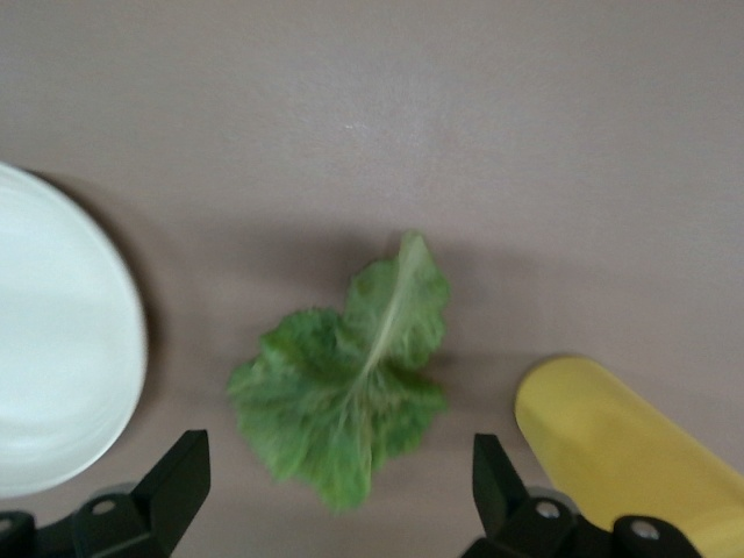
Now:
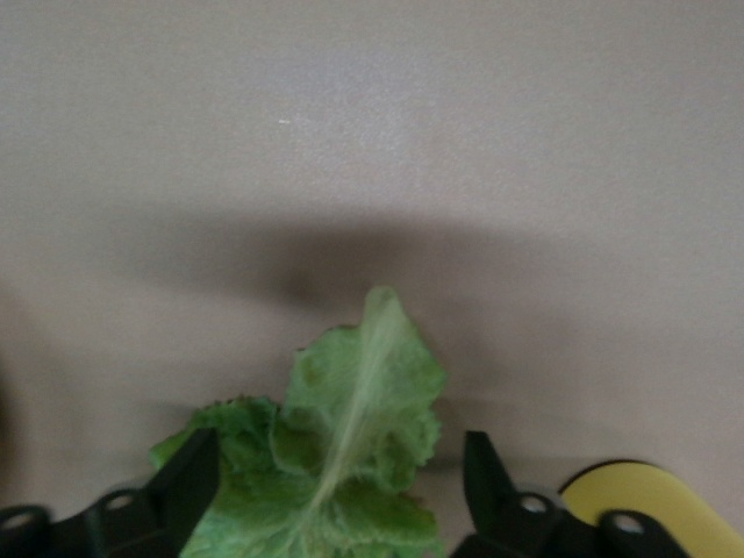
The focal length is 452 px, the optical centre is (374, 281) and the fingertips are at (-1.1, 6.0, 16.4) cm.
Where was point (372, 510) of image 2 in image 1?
[401, 378]
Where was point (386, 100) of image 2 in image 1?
[414, 114]
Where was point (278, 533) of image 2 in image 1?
[339, 394]
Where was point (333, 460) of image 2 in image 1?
[377, 344]
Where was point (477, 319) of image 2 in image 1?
[471, 257]
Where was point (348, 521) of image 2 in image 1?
[386, 384]
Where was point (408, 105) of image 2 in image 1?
[428, 117]
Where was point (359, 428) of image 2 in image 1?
[395, 320]
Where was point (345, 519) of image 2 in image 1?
[384, 383]
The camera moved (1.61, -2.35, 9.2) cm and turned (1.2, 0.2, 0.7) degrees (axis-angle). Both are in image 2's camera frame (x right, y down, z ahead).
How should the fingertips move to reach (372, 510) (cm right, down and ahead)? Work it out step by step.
In image 1: (401, 378)
Lens distortion: small
With the camera's turn undone = (401, 378) rotated by (-1.2, -0.2, -0.7) degrees = (401, 388)
Shift in y = 388 - 510 = -122 px
Pixels from centre = 388 - 281 = 107 px
Depth = (focal length * move down - pixels from centre * move ahead) / shift = (452 * (-2.35) - 107 * 9.2) / (-122) = (-1062.2 - 984.4) / (-122) = -2046.6 / (-122) = 16.8 cm
Right of the camera = (x - centre x) * depth / focal length = (372 - 374) * 16.8 / 452 = -0.1 cm
Down from the camera = (y - centre y) * depth / focal length = (510 - 281) * 16.8 / 452 = 8.5 cm
Offset = (right, down, depth) - fingertips = (-0.1, 8.5, 16.8) - (-1.1, 6.0, 16.4) = (1.0, 2.5, 0.4) cm
Between the fingers? no
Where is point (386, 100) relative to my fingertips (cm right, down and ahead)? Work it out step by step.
In image 1: (414, 114)
Lens distortion: small
With the camera's turn undone = (414, 114) rotated by (-1.2, -0.2, -0.7) degrees = (410, 124)
Shift in x = 410 - 386 = 24 px
Pixels from centre = 410 - 374 = 36 px
Depth = (focal length * move right - pixels from centre * move ahead) / shift = (452 * 1.61 - 36 * 9.2) / 24 = (727.72 - 331.2) / 24 = 396.52 / 24 = 16.5 cm
Right of the camera = (x - centre x) * depth / focal length = (386 - 374) * 16.5 / 452 = 0.4 cm
Down from the camera = (y - centre y) * depth / focal length = (100 - 281) * 16.5 / 452 = -6.6 cm
Offset = (right, down, depth) - fingertips = (0.4, -6.6, 16.5) - (-1.1, 6.0, 16.4) = (1.5, -12.6, 0.1) cm
Between the fingers? no
